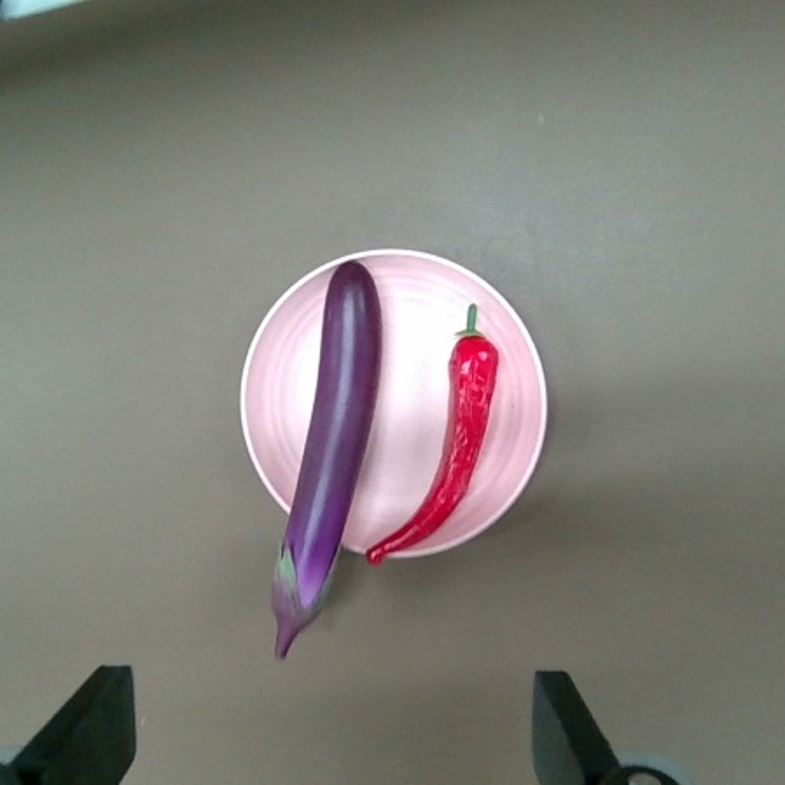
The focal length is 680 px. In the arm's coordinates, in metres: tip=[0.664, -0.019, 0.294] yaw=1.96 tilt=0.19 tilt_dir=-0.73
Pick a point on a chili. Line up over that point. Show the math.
Chili: at (458, 448)
Going straight down, the gripper lands at: (440, 444)
Offset right in the image ≈ 0.014 m
Offset up in the image ≈ 0.002 m
Image right, in the arm's axes = (cos(yaw), sin(yaw)) = (cos(1.96), sin(1.96)) = (-0.379, 0.925)
Image up, in the arm's axes = (-sin(yaw), cos(yaw)) = (-0.925, -0.379)
Move = offset right * image right + offset up * image up = 0.014 * (-0.379, 0.925) + 0.002 * (-0.925, -0.379) = (-0.007, 0.012) m
Goal = tip + move = (0.664, -0.019) + (-0.007, 0.012) = (0.657, -0.007) m
Distance to move = sqrt((-0.007)^2 + 0.012^2) = 0.014 m
Lined up already (within 0.02 m)? 0.014 < 0.02, so yes
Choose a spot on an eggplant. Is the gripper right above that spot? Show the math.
Eggplant: at (334, 448)
Going straight down, the gripper lands at: (440, 444)
Offset right in the image ≈ -0.062 m
Offset up in the image ≈ 0.005 m
Image right, in the arm's axes = (cos(yaw), sin(yaw)) = (cos(1.96), sin(1.96)) = (-0.379, 0.925)
Image up, in the arm's axes = (-sin(yaw), cos(yaw)) = (-0.925, -0.379)
Move = offset right * image right + offset up * image up = -0.062 * (-0.379, 0.925) + 0.005 * (-0.925, -0.379) = (0.019, -0.059) m
Goal = tip + move = (0.664, -0.019) + (0.019, -0.059) = (0.683, -0.078) m
Distance to move = sqrt(0.019^2 + (-0.059)^2) = 0.062 m
Lined up (within 0.02 m)? 0.062 >= 0.02, so no
